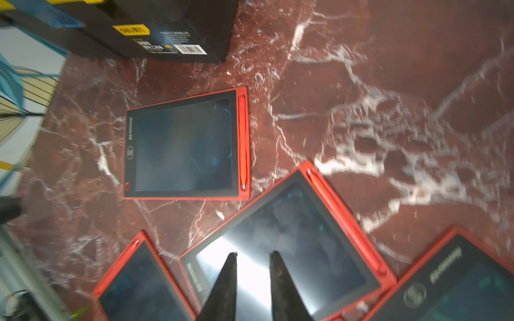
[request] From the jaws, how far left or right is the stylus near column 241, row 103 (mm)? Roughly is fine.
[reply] 17 mm to the left
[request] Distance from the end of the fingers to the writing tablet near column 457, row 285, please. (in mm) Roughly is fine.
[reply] about 209 mm
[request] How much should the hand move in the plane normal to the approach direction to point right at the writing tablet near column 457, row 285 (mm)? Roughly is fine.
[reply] 188 mm to the right; 84 mm down
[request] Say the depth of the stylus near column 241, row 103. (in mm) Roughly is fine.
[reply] about 248 mm
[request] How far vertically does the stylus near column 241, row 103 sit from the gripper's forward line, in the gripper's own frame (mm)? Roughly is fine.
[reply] 40 mm up
